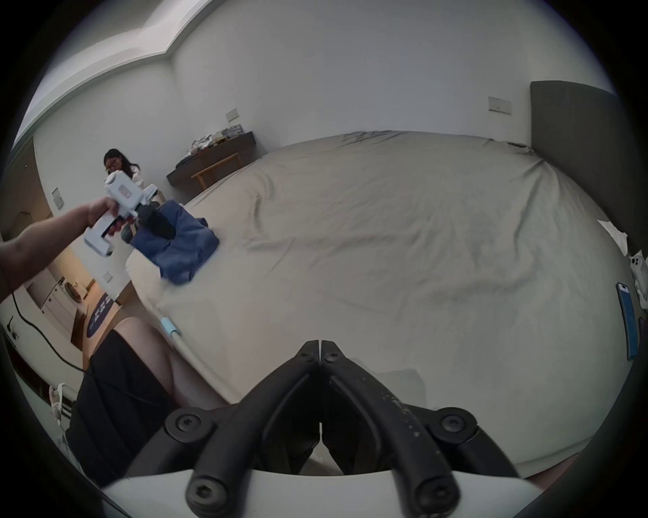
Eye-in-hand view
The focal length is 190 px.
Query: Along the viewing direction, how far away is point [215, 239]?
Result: ~39.1 centimeters
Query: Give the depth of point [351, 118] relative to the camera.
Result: ~111.7 centimeters
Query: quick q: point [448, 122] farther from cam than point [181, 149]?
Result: no
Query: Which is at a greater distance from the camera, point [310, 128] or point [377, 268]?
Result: point [310, 128]
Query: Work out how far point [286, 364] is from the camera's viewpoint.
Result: ~7.9 centimeters
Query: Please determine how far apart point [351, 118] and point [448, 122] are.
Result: ~67.0 centimeters
